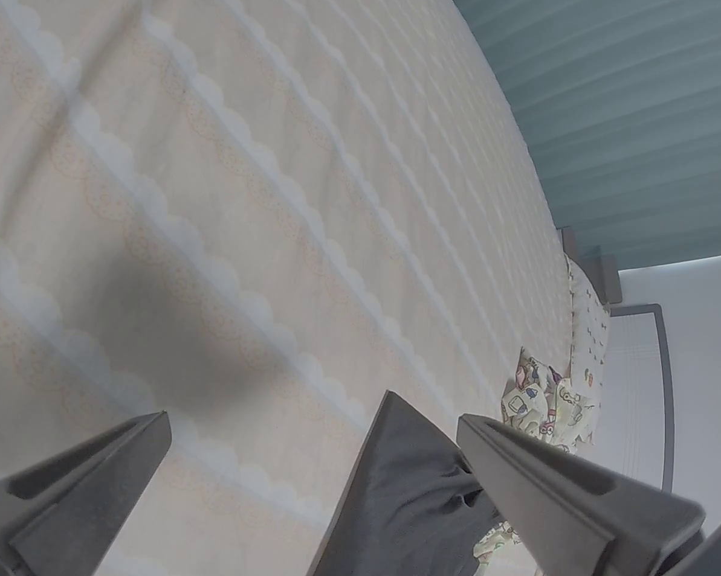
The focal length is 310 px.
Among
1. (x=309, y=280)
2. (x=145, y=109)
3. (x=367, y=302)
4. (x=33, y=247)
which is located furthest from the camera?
(x=367, y=302)

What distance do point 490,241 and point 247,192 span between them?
43.2cm

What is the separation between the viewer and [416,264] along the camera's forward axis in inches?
12.33

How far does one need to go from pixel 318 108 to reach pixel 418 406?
281 millimetres

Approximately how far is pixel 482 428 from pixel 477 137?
59.2cm

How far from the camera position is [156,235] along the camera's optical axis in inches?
5.25

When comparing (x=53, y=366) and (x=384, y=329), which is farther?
(x=384, y=329)

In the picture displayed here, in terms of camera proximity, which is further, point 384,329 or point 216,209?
point 384,329

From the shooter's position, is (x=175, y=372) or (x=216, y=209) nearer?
(x=175, y=372)

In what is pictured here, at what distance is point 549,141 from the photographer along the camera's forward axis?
1294mm

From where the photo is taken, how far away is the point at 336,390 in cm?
21.7

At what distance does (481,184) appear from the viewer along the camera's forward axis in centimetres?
51.6

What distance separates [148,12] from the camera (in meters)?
0.123

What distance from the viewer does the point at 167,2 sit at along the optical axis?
0.436 ft

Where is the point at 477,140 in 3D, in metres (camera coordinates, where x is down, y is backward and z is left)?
(-0.274, -0.551, -0.229)

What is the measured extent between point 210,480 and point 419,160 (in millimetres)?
356

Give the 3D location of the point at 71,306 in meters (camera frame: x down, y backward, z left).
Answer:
(0.010, -0.101, 0.124)

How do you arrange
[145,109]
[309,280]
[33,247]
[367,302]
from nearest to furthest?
[33,247]
[145,109]
[309,280]
[367,302]

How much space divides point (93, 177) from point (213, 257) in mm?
75

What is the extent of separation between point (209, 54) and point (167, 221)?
123 millimetres

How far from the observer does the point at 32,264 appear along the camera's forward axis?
8.9 cm

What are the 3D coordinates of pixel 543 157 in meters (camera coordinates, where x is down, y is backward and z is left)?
(-0.610, -1.368, -0.908)

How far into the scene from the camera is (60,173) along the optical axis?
0.320 ft
